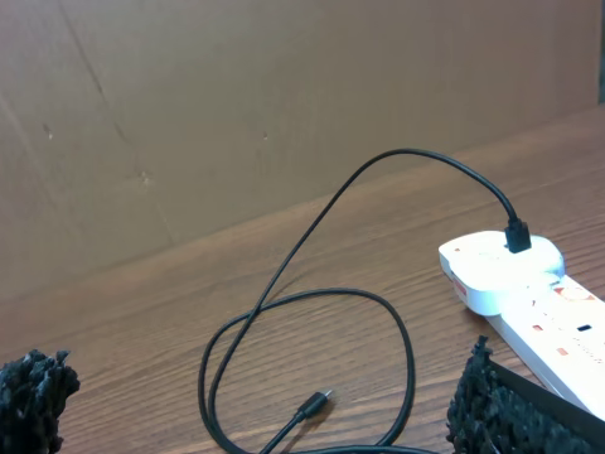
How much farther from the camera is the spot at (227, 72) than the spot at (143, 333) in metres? 0.097 m
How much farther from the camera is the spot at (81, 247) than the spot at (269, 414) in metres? 0.317 m
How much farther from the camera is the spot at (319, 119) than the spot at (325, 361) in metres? 0.248 m
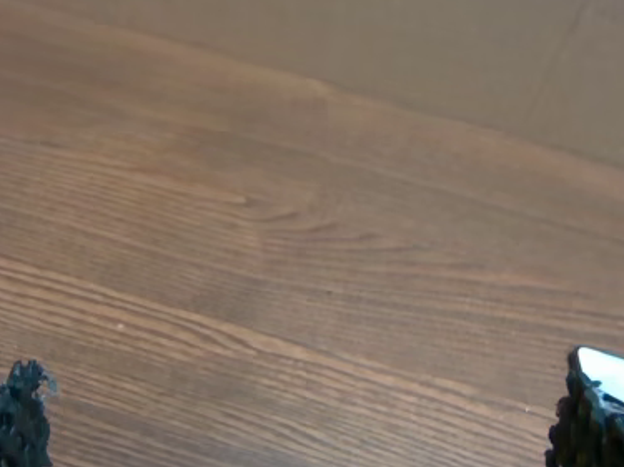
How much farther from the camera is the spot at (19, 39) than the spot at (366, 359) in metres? 0.213 m
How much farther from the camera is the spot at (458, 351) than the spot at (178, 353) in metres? 0.044 m
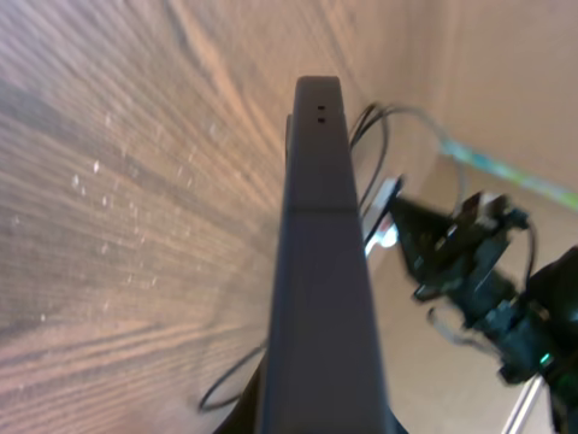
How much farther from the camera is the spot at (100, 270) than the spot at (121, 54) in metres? 0.047 m
